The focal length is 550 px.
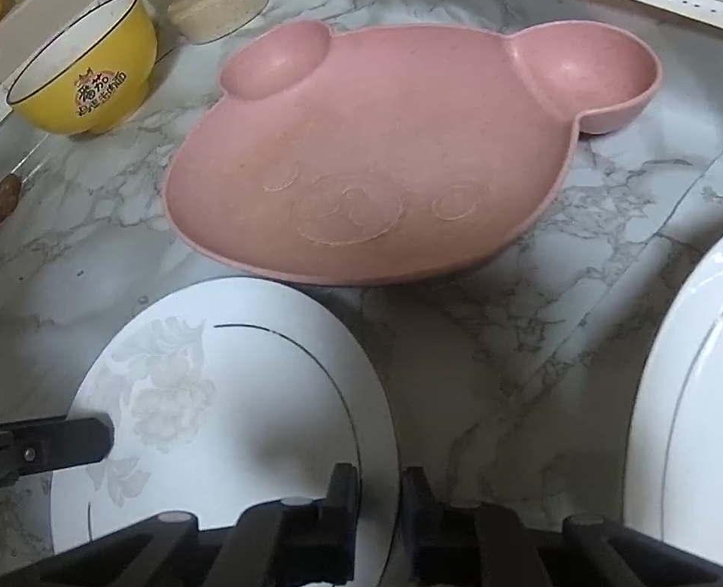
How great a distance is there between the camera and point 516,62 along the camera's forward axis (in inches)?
9.50

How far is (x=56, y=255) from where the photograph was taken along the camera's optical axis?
0.340 m

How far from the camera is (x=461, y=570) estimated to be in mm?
90

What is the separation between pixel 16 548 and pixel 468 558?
0.807 ft

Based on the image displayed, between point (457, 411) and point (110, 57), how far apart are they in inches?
13.30

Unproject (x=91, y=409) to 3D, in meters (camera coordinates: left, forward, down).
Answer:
(0.108, 0.201, 0.044)

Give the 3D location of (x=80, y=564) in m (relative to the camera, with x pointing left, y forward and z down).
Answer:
(0.043, 0.069, 0.039)

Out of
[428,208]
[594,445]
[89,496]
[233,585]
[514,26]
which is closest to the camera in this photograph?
[233,585]

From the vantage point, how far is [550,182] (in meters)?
0.193

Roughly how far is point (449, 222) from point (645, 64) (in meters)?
0.113

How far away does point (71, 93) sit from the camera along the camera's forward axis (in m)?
0.344

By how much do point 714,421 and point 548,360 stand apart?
0.200 ft

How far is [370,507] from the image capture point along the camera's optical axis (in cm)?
14.9

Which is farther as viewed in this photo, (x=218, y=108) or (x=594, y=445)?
(x=218, y=108)

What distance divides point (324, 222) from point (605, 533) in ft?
0.636

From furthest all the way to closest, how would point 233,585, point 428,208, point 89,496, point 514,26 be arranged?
point 514,26 > point 428,208 > point 89,496 > point 233,585

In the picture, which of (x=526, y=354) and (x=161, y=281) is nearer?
(x=526, y=354)

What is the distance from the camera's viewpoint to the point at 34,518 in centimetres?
22.6

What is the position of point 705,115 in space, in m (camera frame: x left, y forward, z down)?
(-0.153, 0.210, -0.084)

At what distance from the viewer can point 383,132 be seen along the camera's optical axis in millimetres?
271

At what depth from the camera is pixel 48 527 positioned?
8.65 inches

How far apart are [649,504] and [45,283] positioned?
352 millimetres

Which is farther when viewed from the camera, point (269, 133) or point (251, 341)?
point (269, 133)
